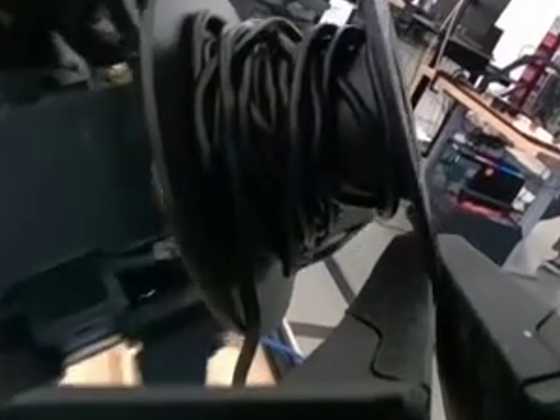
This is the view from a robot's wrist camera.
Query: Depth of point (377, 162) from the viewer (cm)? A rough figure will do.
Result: About 14 cm
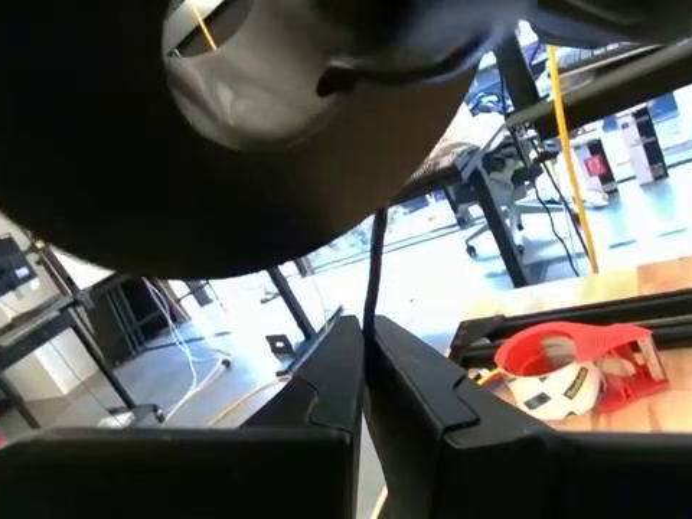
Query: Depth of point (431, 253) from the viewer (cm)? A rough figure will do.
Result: About 333 cm
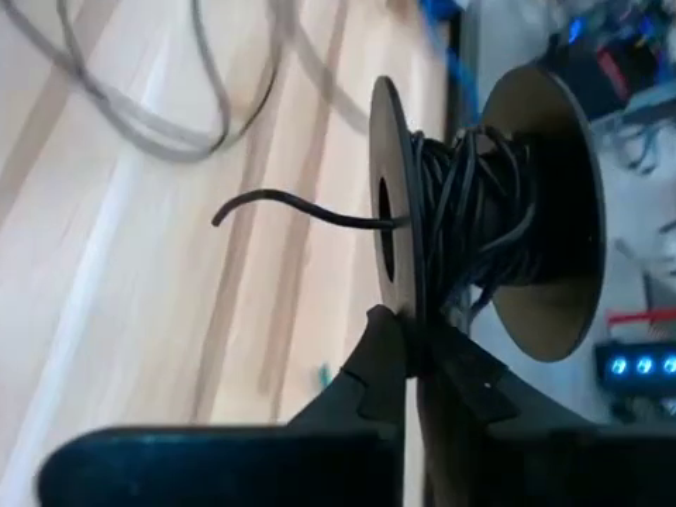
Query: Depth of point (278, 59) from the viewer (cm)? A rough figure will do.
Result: About 35 cm
